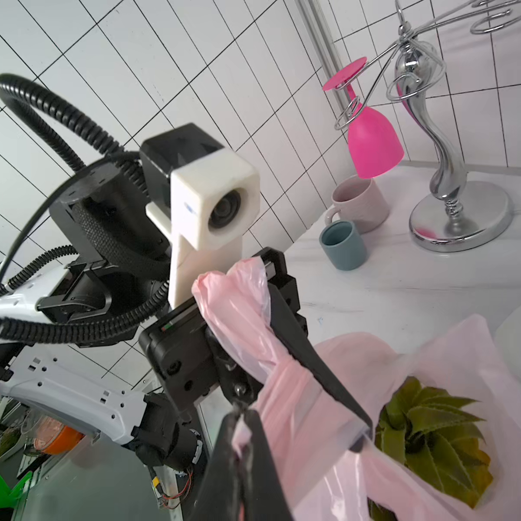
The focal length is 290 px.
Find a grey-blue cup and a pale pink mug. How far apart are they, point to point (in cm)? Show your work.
Grey-blue cup: pixel (341, 241), depth: about 61.2 cm
Pale pink mug: pixel (361, 205), depth: about 60.4 cm
Gap across the image: about 8.1 cm
Depth gap = 61.2 - 60.4 = 0.8 cm
Total distance = sqrt(gap across the image^2 + depth gap^2) = sqrt(8.1^2 + 0.8^2) = 8.1 cm
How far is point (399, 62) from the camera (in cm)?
39.0
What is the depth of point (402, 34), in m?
0.37
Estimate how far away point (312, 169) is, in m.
0.80
